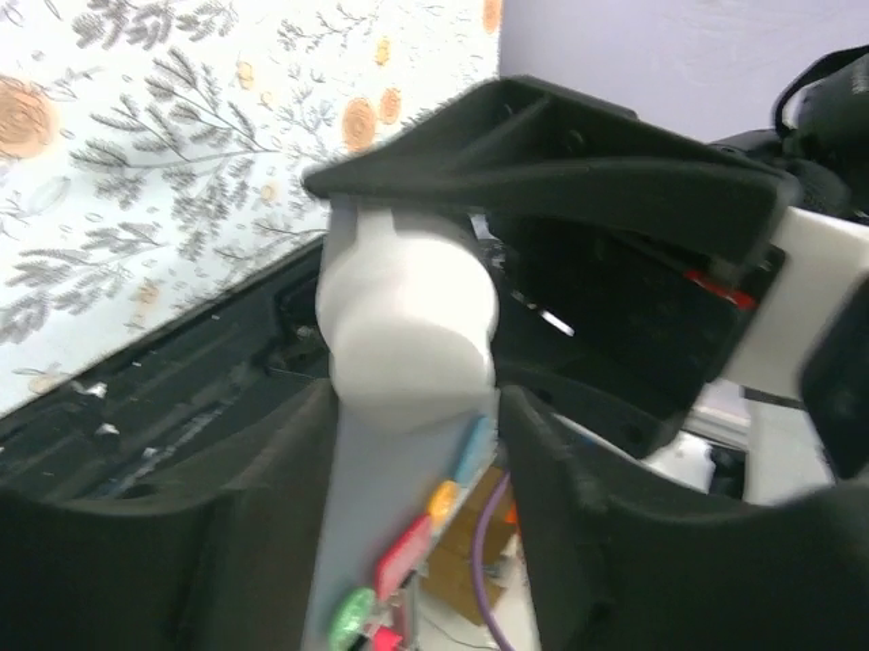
gripper aperture needed for the bottle (inches)?
1.9in.
